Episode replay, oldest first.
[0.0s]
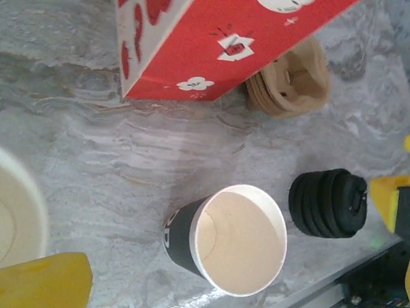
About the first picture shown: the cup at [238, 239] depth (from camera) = 325 mm
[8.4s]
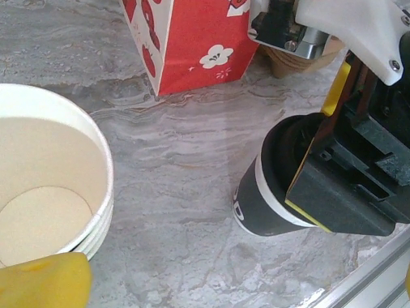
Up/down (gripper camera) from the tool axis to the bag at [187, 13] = up
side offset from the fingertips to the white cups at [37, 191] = left: 149 mm
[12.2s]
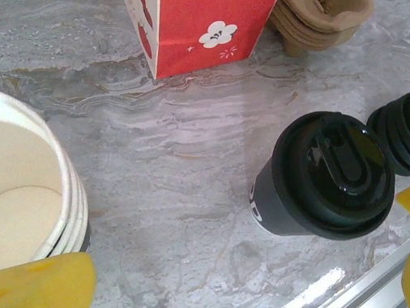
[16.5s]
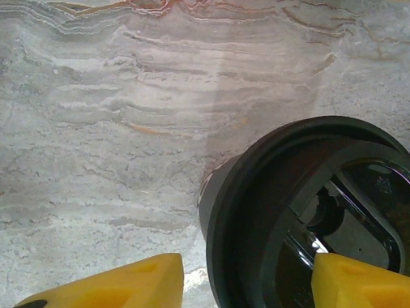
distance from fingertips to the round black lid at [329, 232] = 27 mm
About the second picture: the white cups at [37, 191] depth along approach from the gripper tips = 118 mm
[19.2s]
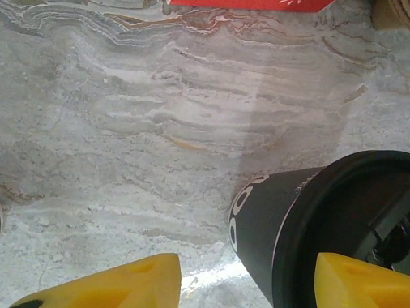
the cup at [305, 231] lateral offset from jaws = right: 18 mm
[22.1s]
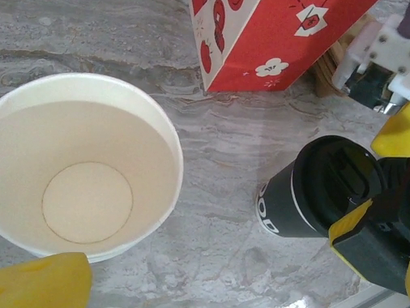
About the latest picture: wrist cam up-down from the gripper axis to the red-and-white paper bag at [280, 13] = up: 62 mm
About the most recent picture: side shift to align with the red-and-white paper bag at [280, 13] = right: 27 mm
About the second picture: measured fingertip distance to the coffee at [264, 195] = 141 mm
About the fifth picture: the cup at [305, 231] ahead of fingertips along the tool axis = 13 mm
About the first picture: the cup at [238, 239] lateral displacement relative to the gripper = left: 9 mm
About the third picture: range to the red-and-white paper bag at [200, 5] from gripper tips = 218 mm
